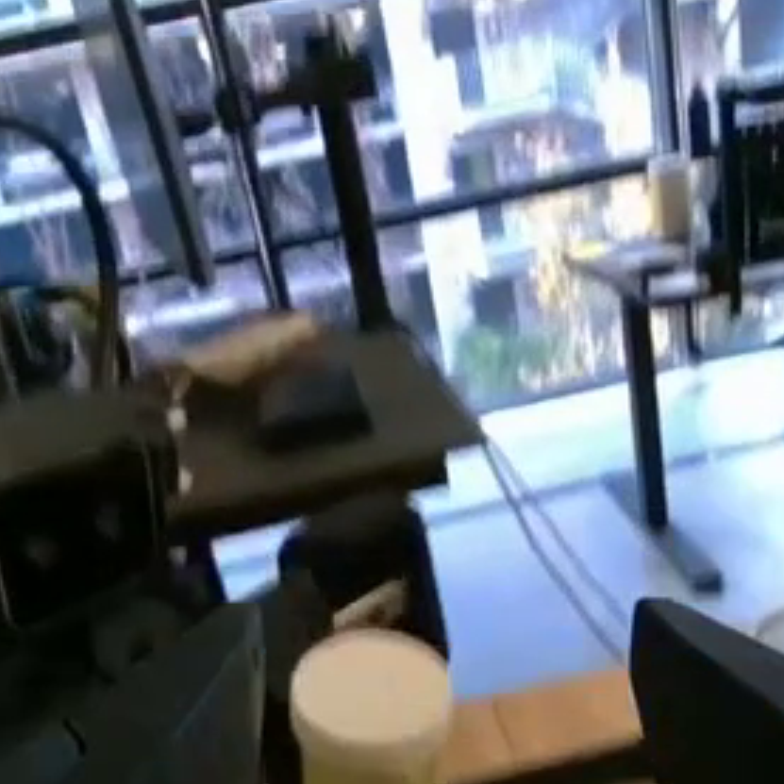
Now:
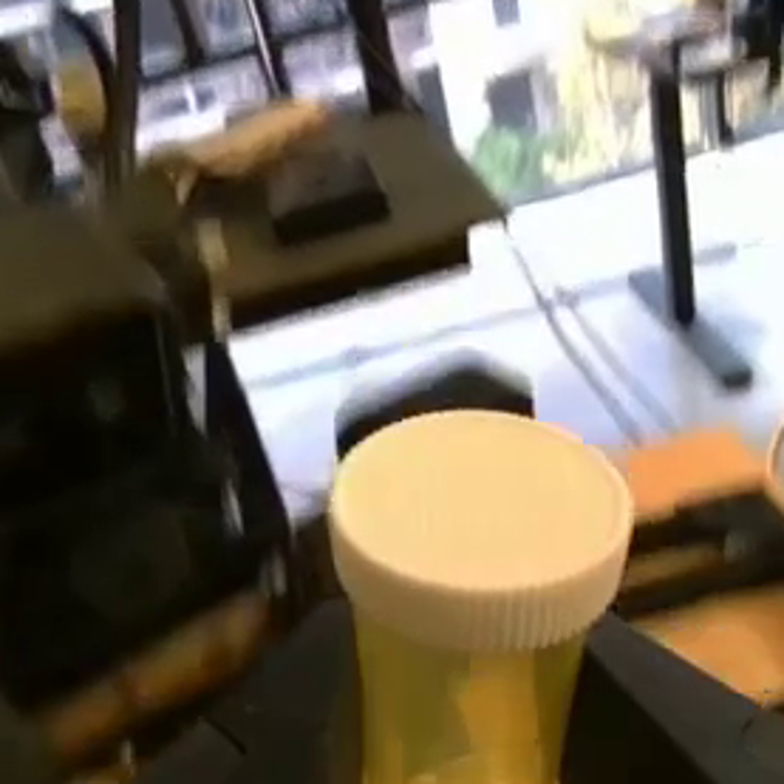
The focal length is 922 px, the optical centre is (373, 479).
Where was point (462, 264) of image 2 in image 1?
[439, 484]
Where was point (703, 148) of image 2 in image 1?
[673, 363]
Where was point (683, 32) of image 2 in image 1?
[651, 263]
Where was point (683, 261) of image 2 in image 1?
[655, 470]
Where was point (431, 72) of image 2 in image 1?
[421, 273]
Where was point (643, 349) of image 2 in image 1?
[615, 553]
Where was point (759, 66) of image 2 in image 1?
[722, 297]
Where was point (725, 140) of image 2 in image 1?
[694, 356]
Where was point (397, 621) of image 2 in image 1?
moved
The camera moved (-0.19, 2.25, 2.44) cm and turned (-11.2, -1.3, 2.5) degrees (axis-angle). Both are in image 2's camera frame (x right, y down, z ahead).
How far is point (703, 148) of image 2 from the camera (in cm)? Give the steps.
Same point in image 1: (673, 363)
Lens distortion: small
With the camera's turn undone = (673, 363) rotated by (11.2, 1.3, -2.5) degrees = (701, 157)
Disparity in y = 157 - 148 = 9 px, too small to triangulate
Estimated depth: about 346.3 cm
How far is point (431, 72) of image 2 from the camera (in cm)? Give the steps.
Same point in image 1: (421, 273)
Lens distortion: small
With the camera's turn undone = (421, 273) rotated by (11.2, 1.3, -2.5) degrees = (432, 69)
Disparity in y = 69 - 72 = -3 px, too small to triangulate
Estimated depth: about 333.6 cm
